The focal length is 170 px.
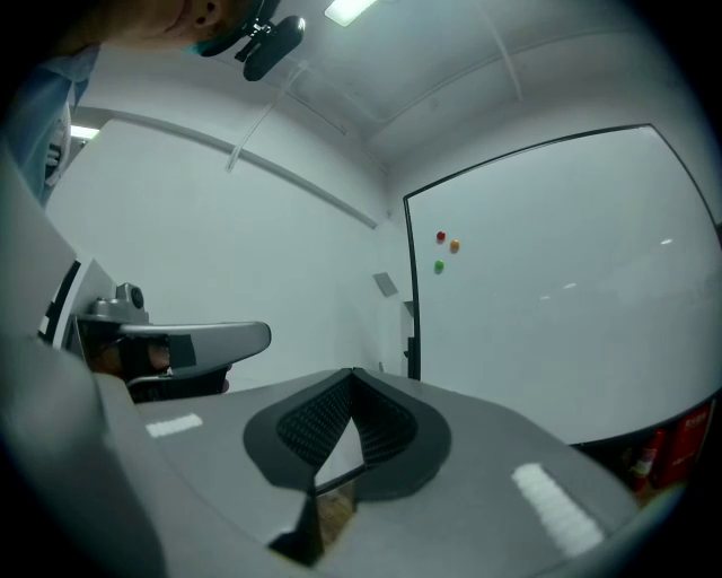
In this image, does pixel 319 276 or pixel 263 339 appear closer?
pixel 263 339

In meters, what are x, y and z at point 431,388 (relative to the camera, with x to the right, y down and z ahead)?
(0.036, 0.052, 0.077)

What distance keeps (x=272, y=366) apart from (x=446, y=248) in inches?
35.09

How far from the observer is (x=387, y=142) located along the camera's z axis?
58.16 inches

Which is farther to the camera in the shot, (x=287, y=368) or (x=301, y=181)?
(x=301, y=181)

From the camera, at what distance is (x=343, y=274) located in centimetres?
115.8

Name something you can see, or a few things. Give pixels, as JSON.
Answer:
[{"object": "whiteboard", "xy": [542, 294]}]

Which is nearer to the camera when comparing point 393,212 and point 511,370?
point 511,370

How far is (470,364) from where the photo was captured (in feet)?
1.27

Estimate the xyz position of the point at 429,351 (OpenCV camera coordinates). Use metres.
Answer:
(0.205, 0.192, 0.474)

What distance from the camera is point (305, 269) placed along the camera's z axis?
38.01 inches

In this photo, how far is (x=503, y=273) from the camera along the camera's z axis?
1.223 feet

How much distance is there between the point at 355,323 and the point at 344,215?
2.739 feet

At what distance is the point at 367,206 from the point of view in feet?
4.64

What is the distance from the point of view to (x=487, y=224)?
1.369 ft

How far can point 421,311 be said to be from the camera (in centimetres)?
51.9

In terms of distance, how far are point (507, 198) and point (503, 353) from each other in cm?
44.2

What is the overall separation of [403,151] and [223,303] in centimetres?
211.7
